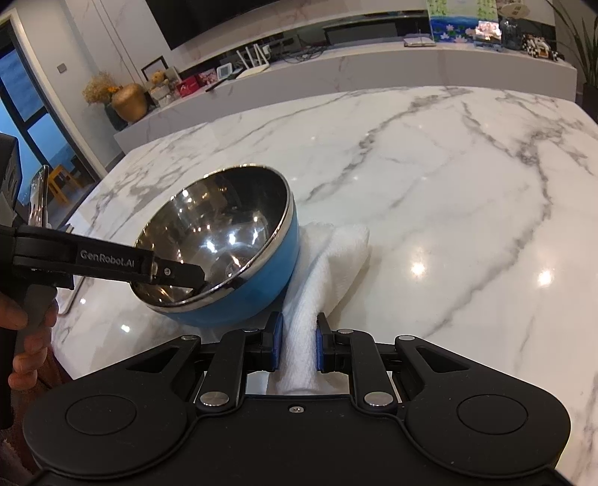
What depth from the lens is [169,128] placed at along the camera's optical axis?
176.6 centimetres

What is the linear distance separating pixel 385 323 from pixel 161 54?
228.2 cm

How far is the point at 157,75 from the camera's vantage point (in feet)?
5.33

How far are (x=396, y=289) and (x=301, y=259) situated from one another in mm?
71

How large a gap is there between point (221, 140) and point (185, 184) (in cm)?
13.3

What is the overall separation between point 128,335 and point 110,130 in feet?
9.27

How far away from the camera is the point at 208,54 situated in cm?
146.9

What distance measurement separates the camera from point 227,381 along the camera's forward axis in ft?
0.20

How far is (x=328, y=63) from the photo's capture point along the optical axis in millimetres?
1140

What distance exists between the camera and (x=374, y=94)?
0.41 metres

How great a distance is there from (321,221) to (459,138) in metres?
0.20

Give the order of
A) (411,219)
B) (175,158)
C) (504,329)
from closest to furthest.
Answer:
(504,329) < (411,219) < (175,158)

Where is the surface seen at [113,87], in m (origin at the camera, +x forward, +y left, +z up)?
(1.750, 1.612, 1.435)

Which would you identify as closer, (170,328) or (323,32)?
(170,328)

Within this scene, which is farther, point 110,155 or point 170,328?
point 110,155

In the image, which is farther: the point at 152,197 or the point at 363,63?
the point at 363,63

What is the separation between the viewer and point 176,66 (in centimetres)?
159.6

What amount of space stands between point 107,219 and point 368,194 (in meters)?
0.46

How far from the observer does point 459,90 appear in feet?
1.16

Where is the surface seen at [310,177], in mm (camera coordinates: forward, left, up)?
(297, -14, 80)

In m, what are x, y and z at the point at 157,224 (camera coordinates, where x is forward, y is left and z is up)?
(0.198, 0.108, 0.020)

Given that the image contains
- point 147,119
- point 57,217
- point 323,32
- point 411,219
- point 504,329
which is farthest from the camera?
point 57,217

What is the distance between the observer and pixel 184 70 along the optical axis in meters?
1.62
